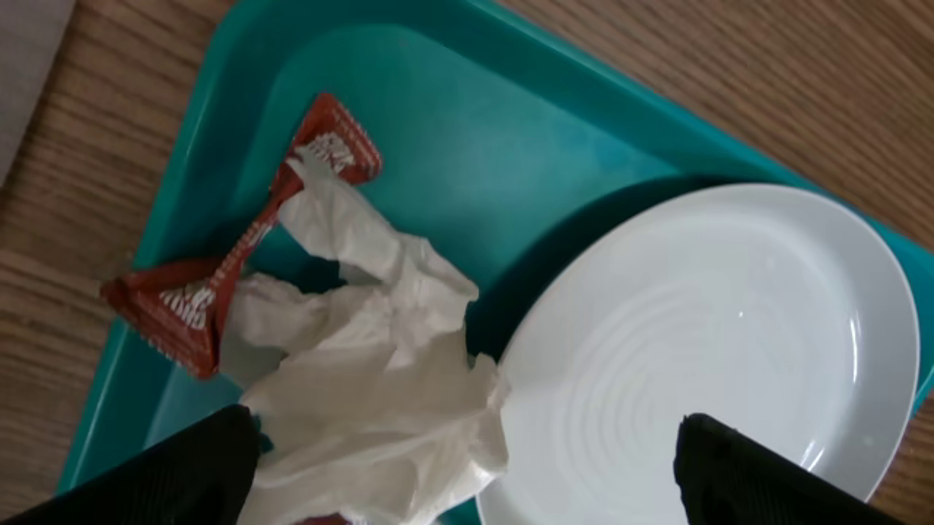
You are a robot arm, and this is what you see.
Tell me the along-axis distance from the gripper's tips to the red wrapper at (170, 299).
37 mm
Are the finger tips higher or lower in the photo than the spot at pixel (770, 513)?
higher
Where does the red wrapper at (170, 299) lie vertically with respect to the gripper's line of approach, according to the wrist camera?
up by 9 mm
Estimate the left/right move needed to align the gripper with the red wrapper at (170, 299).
left by 78 mm
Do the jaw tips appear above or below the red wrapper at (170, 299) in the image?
below
